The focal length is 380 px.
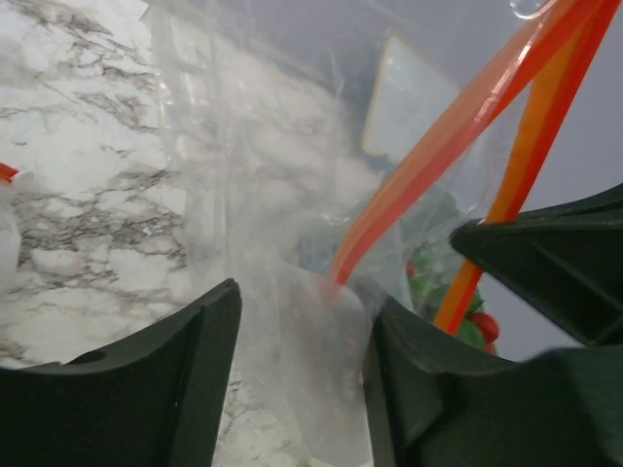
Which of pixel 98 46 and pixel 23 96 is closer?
pixel 23 96

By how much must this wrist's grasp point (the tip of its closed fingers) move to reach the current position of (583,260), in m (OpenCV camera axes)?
(0.133, -0.008, 0.028)

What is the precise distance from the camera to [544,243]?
0.179 meters

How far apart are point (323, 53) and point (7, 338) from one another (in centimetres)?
58.1

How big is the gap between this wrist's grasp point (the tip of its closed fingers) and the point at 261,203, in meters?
0.362

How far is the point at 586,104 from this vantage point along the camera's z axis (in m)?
0.706

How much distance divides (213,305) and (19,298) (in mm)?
274

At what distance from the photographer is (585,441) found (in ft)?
0.097

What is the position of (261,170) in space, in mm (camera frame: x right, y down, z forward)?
(-73, -93, 520)

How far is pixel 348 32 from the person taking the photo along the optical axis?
2.066 feet

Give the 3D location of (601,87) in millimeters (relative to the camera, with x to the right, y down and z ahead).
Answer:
(525, -278, 692)

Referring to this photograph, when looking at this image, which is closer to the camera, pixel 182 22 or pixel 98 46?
pixel 98 46

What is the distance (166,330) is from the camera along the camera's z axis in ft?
0.301

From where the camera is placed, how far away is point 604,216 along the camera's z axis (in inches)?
6.79

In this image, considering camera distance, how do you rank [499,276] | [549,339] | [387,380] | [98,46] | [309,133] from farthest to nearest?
[549,339] > [309,133] > [98,46] > [499,276] > [387,380]

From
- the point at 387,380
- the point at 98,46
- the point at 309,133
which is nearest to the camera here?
the point at 387,380

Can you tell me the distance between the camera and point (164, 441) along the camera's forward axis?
0.239ft

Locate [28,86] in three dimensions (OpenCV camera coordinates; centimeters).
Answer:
(-26.3, -14.0, 34.6)

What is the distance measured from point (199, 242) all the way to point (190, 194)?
2.29 inches

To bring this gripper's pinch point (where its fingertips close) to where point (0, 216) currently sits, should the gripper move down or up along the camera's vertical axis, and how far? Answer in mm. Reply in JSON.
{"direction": "up", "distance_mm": 36}

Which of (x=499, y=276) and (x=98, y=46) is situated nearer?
(x=499, y=276)

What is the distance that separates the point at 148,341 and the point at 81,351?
0.934 feet

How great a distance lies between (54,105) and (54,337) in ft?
0.707

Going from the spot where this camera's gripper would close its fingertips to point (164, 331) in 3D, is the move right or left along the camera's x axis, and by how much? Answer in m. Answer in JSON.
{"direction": "left", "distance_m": 0.029}

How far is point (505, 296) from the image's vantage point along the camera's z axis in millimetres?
778

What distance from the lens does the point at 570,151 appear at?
72.0 centimetres

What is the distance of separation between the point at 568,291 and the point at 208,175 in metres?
0.385
